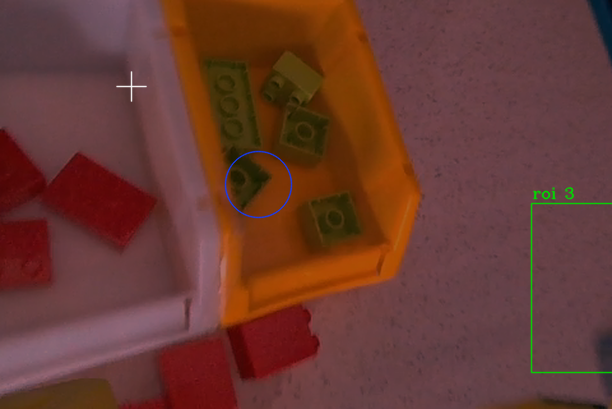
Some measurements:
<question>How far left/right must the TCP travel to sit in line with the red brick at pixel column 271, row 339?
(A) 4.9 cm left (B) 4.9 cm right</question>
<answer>A</answer>
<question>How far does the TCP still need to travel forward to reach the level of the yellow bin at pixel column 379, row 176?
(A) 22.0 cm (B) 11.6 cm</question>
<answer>A</answer>
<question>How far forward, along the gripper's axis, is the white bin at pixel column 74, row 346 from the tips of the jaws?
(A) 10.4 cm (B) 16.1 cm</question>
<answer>A</answer>
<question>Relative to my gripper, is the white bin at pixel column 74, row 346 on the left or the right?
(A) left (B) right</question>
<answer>A</answer>
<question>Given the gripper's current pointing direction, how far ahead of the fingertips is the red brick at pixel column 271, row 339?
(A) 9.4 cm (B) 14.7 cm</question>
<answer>B</answer>
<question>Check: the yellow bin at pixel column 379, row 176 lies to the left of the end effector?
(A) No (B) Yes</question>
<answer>A</answer>
